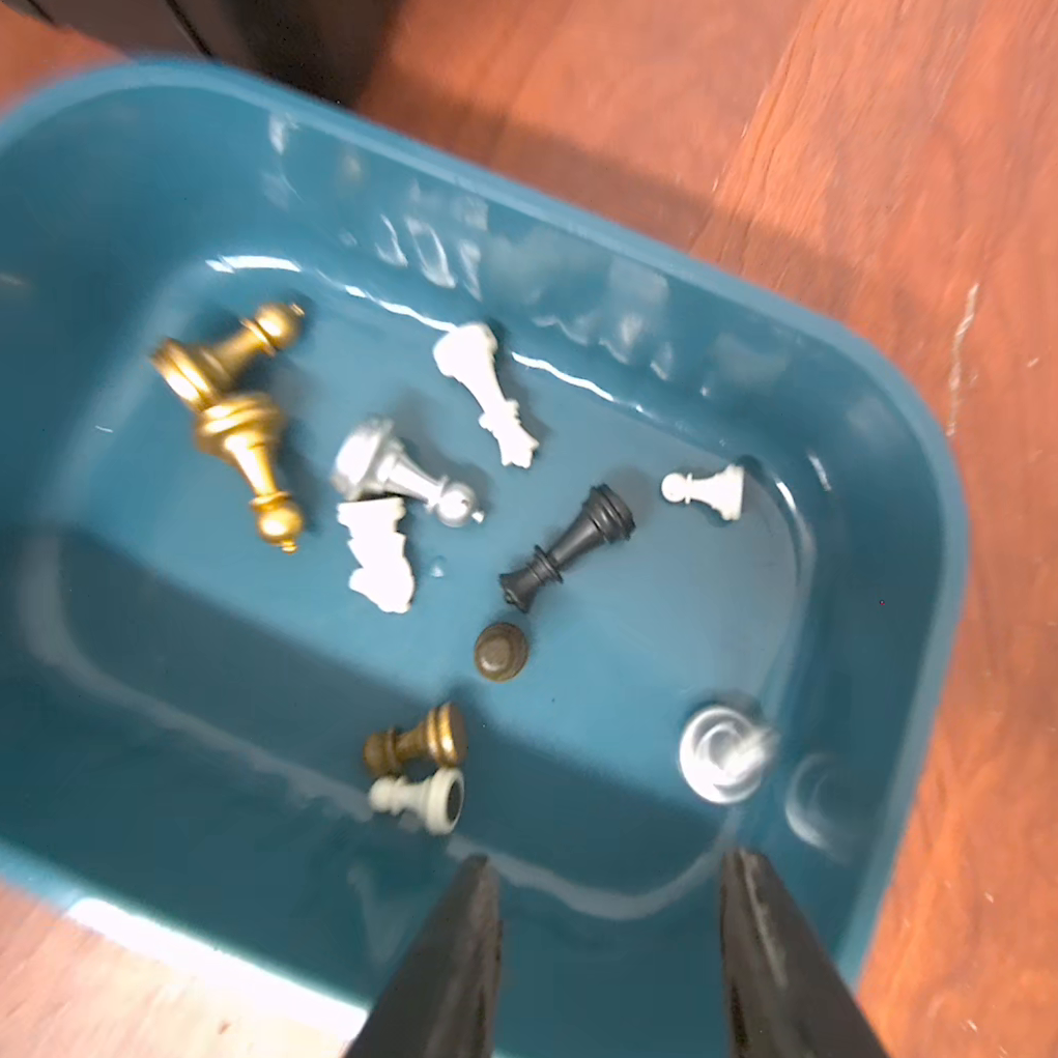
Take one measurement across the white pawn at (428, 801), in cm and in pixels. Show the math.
Actual size ≈ 2.6 cm
Edge pixels: (370, 801), (462, 801)
Apparent size = 462 − 370 = 92 px
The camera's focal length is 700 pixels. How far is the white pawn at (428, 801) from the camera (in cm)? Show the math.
Distance = focal length × actual size ÷ apparent size = 700 × 2.6 ÷ 92 = 19.8 cm
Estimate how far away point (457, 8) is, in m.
0.250
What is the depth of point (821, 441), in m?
0.198
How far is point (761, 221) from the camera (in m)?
0.245
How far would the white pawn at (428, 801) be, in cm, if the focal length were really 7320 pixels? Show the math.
Distance = focal length × actual size ÷ apparent size = 7320 × 2.6 ÷ 92 = 206.9 cm
